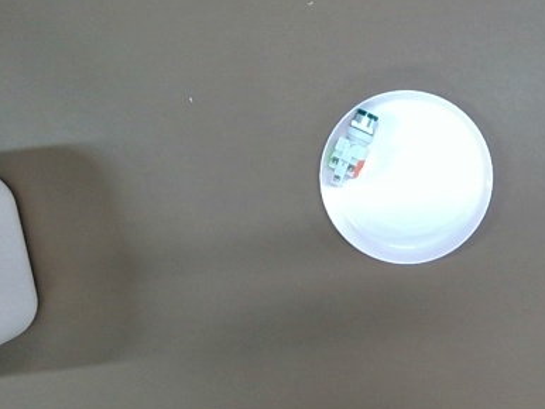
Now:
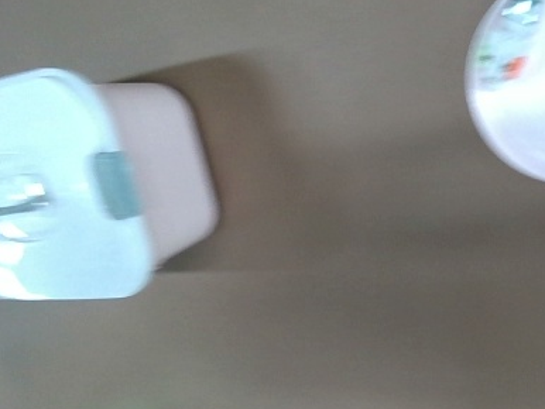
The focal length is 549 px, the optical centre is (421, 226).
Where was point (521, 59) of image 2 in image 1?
[360, 163]
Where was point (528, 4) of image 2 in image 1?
[367, 120]
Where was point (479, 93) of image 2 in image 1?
[329, 188]
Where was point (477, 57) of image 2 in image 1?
[329, 158]
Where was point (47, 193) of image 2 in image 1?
out of view
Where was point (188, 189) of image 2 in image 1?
[8, 281]
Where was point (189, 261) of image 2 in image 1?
out of view
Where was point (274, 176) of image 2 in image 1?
[112, 267]
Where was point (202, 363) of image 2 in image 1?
out of view
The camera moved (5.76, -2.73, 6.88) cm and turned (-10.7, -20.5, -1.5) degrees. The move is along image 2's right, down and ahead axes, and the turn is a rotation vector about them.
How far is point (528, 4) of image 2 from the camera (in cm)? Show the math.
Same point in image 1: (367, 120)
Lens distortion: small
With the camera's turn undone = (367, 120) rotated by (10.7, 20.5, 1.5) degrees = (575, 3)
Shift in x = 575 − 528 = 47 px
Pixels from centre = 575 − 421 = 154 px
Depth = (focal length × move right − pixels from centre × move ahead) / shift = (549 × 5.76 − 154 × 6.88) / 47 = (3162.24 − 1059.52) / 47 = 2102.72 / 47 = 44.7 cm
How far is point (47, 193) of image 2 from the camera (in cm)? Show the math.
Same point in image 1: out of view, so can't triangulate
Depth by eye ≈ 56.4 cm
